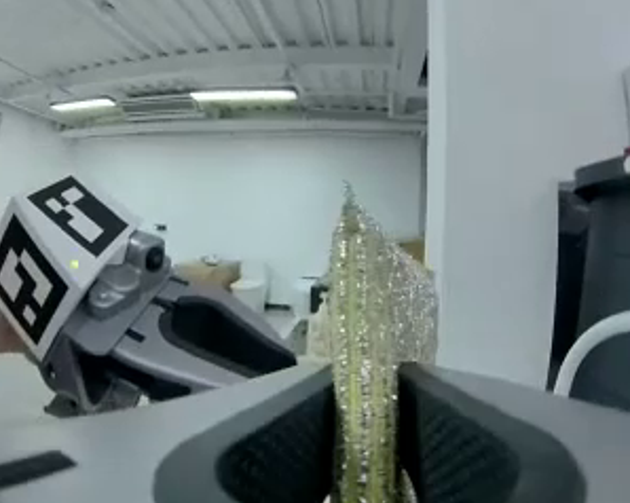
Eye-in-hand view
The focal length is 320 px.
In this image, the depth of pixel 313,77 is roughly 304 cm.
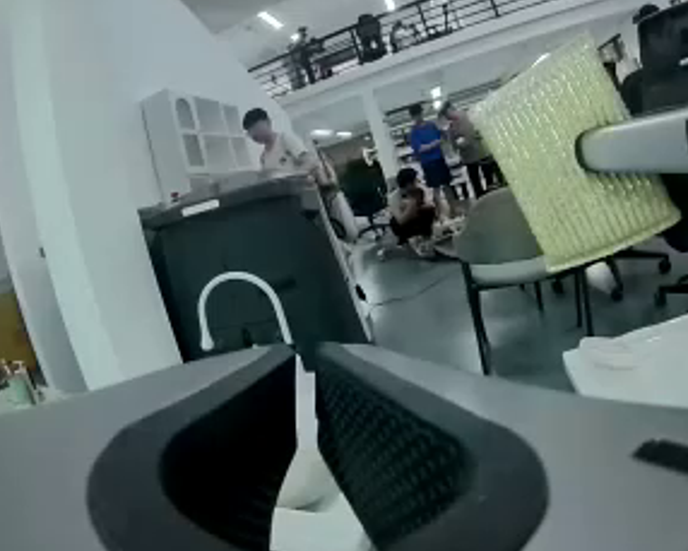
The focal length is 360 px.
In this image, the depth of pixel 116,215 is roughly 96 cm.
